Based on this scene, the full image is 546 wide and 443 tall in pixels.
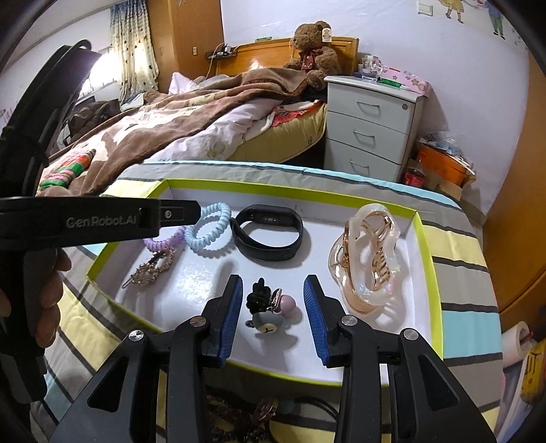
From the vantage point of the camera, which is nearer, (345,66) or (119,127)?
(119,127)

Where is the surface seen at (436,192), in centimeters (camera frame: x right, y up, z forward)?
(82.1, 18.3, 79.4)

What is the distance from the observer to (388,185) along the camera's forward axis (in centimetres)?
24.7

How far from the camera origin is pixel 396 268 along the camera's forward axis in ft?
0.405

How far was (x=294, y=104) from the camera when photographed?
0.848m

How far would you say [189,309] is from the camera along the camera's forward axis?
14.7 centimetres

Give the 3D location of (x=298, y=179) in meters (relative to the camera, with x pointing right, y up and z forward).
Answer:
(0.035, 0.064, 0.261)

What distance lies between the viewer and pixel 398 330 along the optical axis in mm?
123

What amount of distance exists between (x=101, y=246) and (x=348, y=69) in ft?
4.324

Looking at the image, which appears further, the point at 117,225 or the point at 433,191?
the point at 433,191

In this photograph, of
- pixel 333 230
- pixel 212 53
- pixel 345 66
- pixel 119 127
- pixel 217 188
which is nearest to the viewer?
pixel 333 230

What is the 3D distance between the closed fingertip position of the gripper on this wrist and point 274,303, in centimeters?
1.2

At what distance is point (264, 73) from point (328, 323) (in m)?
1.136

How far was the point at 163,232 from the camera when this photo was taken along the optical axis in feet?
0.677

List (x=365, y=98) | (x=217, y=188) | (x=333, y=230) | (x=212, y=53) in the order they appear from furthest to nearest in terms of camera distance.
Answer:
(x=212, y=53)
(x=365, y=98)
(x=217, y=188)
(x=333, y=230)

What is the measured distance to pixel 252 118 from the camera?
2.240 ft

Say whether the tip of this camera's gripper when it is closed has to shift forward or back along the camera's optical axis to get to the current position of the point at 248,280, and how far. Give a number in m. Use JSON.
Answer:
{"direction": "forward", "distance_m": 0.035}

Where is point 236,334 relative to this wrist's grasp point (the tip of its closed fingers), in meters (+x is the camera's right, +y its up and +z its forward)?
(-0.025, -0.038, 0.004)

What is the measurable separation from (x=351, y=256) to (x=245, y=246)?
0.085m

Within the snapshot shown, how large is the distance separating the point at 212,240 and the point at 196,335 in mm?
114

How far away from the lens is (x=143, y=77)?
1.654 metres

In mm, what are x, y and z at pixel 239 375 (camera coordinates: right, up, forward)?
(-22, -97, 114)

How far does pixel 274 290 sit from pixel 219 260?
0.062 metres

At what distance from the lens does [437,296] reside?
0.105 metres

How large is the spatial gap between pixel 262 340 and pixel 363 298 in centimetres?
7.3

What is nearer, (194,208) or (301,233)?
(194,208)

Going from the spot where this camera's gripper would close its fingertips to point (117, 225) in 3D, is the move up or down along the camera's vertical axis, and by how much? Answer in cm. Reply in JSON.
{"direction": "up", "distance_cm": 3.8}
